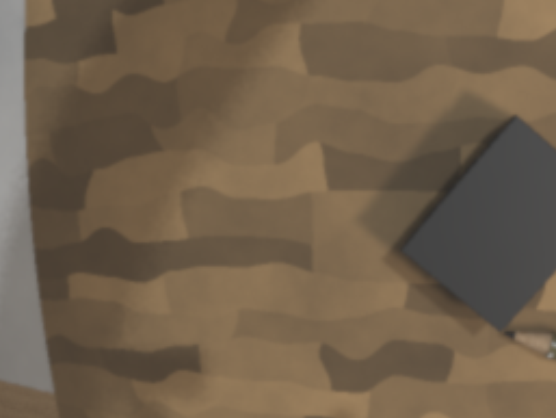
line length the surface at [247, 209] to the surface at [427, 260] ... 0.116 m
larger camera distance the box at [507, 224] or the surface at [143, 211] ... the surface at [143, 211]
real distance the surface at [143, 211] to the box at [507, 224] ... 0.220 m
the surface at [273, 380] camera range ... 0.419 m
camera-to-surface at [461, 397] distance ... 0.388 m
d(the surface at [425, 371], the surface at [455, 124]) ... 0.146 m
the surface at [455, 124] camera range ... 0.370 m
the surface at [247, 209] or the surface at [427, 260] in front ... the surface at [427, 260]
